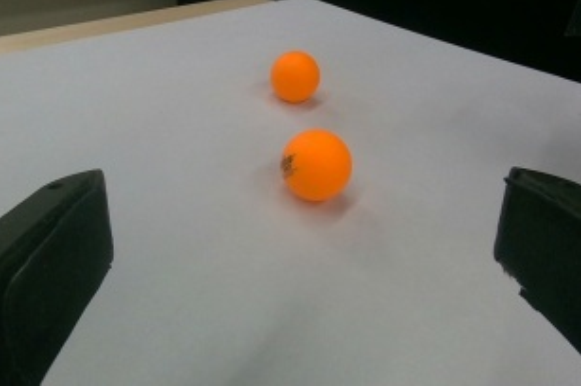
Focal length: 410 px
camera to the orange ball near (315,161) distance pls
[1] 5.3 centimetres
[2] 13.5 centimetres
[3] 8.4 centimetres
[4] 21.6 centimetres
[4]

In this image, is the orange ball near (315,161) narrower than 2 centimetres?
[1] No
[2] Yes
[1]

